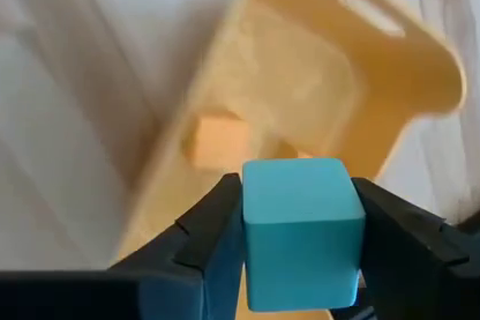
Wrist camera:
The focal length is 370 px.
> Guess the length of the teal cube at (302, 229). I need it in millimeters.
41 millimeters.
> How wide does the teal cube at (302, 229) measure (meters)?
0.03 meters.
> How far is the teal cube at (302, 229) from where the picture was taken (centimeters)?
9 centimeters.
